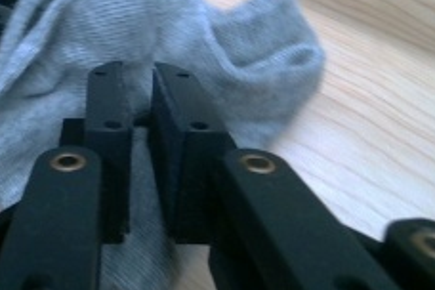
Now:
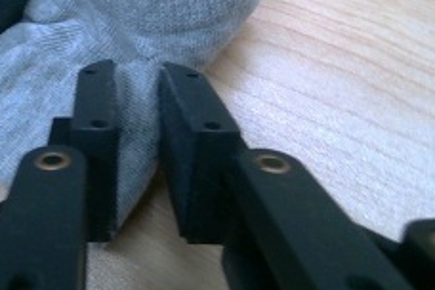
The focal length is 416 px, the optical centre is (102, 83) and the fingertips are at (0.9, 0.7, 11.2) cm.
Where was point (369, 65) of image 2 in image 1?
[364, 122]
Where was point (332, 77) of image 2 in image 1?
[329, 130]
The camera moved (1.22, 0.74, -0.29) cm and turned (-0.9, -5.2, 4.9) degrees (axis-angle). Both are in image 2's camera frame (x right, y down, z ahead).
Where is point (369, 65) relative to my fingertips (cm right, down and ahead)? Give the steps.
In image 1: (364, 122)
Lens distortion: small
Without the rotation = (364, 122) rotated by (0.9, 5.2, -4.9) degrees = (422, 92)
Parallax in x = 422 - 369 = 53 px
Pixels from centre = 422 - 102 = 320 px
Depth = (focal length * move right - pixels from centre * move ahead) / parallax = (416 * 1.22 - 320 * (-0.29)) / 53 = (507.52 - (-92.8)) / 53 = 600.32 / 53 = 11.3 cm
Right of the camera = (x - centre x) * depth / focal length = (369 - 102) * 11.3 / 416 = 7.3 cm
Down from the camera = (y - centre y) * depth / focal length = (65 - 83) * 11.3 / 416 = -0.5 cm
From the fingertips = (right, down, depth) - fingertips = (7.3, -0.5, 11.3) - (0.9, 0.7, 11.2) = (6.4, -1.2, 0.1) cm
Between the fingers? no
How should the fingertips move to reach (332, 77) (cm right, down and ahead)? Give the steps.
In image 1: (329, 130)
Lens distortion: small
Without the rotation = (329, 130) rotated by (0.9, 5.2, -4.9) degrees = (383, 104)
Parallax in x = 383 - 332 = 51 px
Pixels from centre = 383 - 102 = 281 px
Depth = (focal length * move right - pixels from centre * move ahead) / parallax = (416 * 1.22 - 281 * (-0.29)) / 51 = (507.52 - (-81.49)) / 51 = 589.01 / 51 = 11.5 cm
Right of the camera = (x - centre x) * depth / focal length = (332 - 102) * 11.5 / 416 = 6.4 cm
Down from the camera = (y - centre y) * depth / focal length = (77 - 83) * 11.5 / 416 = -0.2 cm
From the fingertips = (right, down, depth) - fingertips = (6.4, -0.2, 11.5) - (0.9, 0.7, 11.2) = (5.5, -0.9, 0.3) cm
Between the fingers? no
